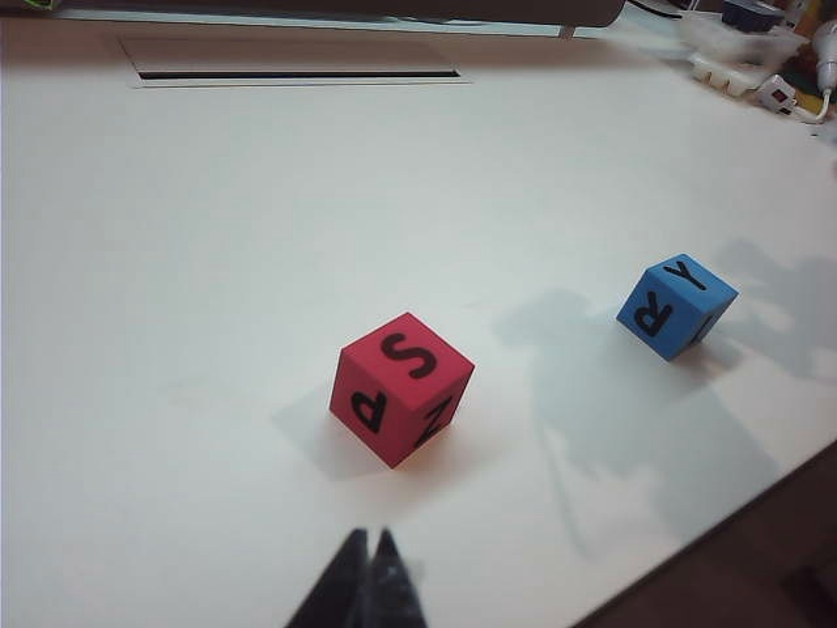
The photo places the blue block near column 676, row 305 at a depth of 17 inches.
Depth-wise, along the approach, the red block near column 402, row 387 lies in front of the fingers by 7 inches.
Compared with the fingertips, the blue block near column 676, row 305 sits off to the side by 7 inches to the right.
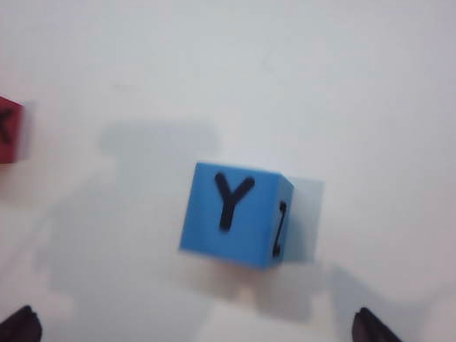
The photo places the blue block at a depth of 9 inches.
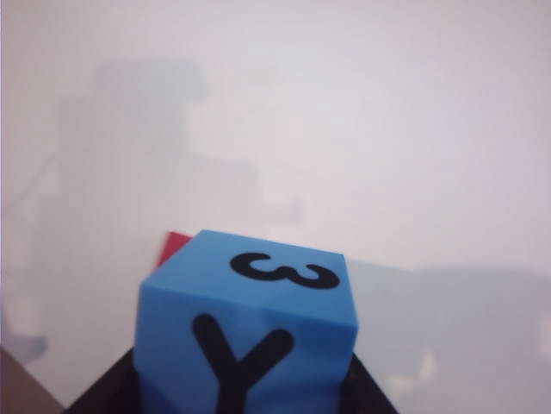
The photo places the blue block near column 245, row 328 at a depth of 4 inches.
